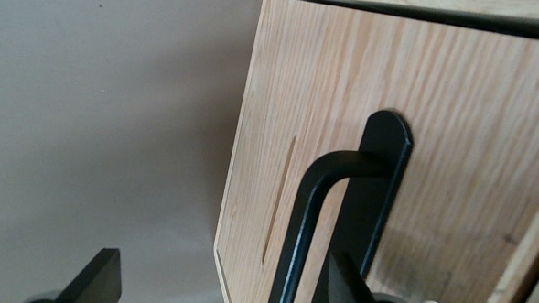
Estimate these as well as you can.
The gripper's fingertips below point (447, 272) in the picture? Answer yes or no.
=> No.
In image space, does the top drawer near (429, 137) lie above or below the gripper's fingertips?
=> Above.
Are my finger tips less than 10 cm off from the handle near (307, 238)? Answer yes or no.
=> Yes.
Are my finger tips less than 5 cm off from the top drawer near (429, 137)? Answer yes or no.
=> No.
